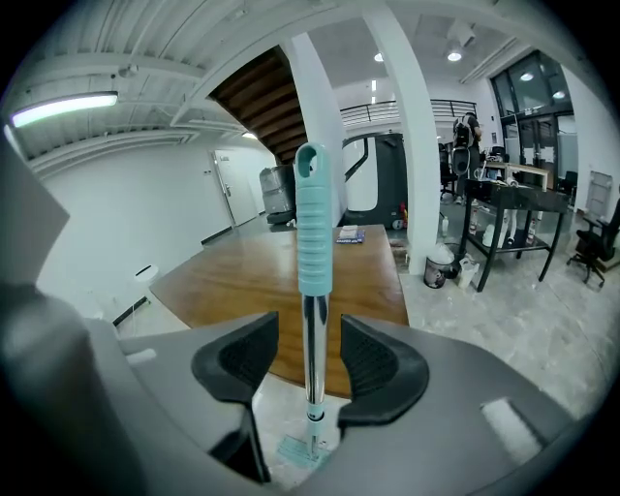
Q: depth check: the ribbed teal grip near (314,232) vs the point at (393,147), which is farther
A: The point at (393,147)
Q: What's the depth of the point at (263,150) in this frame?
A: About 14.2 feet
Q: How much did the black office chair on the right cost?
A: Can't tell from the photo
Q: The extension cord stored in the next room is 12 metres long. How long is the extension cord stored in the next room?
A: The extension cord is 12 metres long.
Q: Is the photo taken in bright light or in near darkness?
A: Bright light
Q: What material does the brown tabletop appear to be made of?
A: Wood
